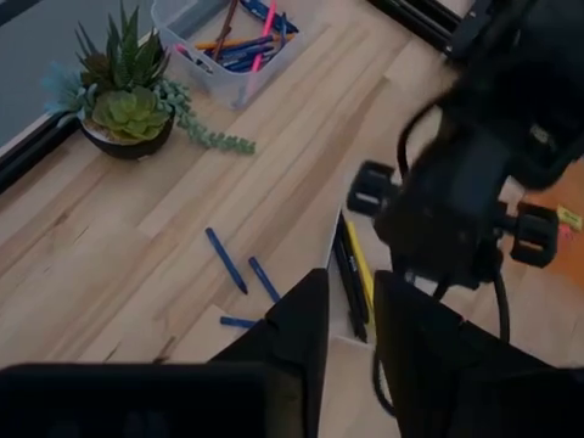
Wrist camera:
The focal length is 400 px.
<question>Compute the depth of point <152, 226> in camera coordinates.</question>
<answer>45.8 cm.</answer>
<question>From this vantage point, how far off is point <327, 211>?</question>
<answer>50.6 cm.</answer>
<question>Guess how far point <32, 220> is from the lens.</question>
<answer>43.6 cm.</answer>
